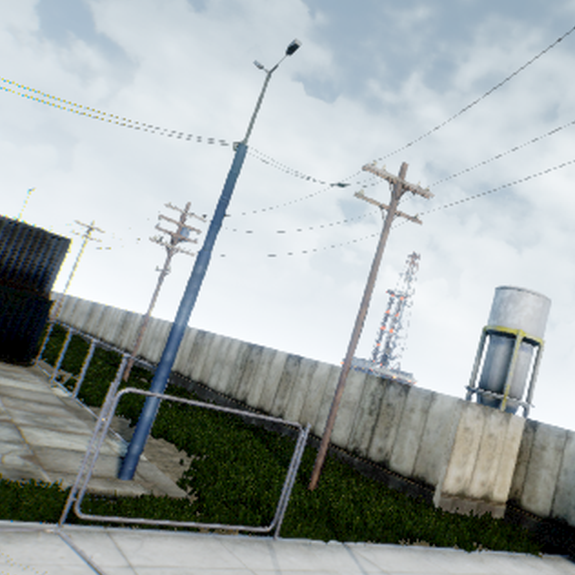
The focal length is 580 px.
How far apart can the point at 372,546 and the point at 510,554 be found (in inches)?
197

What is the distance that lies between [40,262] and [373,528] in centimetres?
2215

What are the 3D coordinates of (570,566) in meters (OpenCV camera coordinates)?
(7.84, 7.78, 15.05)

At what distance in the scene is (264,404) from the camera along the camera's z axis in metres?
27.8

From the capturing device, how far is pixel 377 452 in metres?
20.4

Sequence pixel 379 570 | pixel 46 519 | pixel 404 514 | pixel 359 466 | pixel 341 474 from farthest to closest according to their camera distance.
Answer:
1. pixel 359 466
2. pixel 341 474
3. pixel 404 514
4. pixel 379 570
5. pixel 46 519

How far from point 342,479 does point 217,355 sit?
1620cm

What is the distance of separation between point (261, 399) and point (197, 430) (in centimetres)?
792

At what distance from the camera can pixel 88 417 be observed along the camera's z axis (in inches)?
762

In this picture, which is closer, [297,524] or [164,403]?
[297,524]

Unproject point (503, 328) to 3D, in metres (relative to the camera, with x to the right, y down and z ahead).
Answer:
(15.18, 2.98, 38.64)

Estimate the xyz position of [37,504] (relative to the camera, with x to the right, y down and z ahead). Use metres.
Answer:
(-3.84, 3.49, 10.38)

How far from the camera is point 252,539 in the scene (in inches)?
438

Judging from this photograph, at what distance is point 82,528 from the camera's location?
9.80 meters

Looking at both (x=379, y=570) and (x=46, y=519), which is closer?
(x=46, y=519)

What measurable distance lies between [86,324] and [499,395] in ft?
129

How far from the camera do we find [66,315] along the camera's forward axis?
67.7m

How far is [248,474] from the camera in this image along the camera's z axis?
15608 millimetres

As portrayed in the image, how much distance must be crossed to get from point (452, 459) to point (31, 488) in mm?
11553

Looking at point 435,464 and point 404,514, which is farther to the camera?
point 435,464

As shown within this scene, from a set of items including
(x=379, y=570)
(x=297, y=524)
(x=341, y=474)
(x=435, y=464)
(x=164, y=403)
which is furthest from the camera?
(x=164, y=403)

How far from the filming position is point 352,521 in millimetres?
13910

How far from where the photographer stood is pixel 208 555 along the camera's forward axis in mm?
9796
